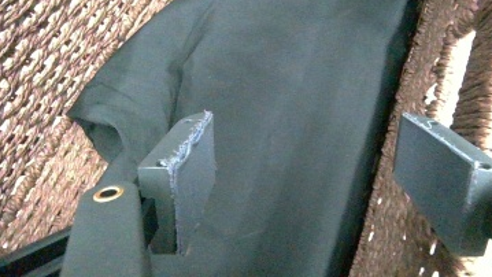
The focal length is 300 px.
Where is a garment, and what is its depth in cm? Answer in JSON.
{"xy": [272, 50], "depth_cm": 19.7}
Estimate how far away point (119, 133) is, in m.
0.206
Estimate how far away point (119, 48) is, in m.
0.236
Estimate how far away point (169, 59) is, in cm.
22.2
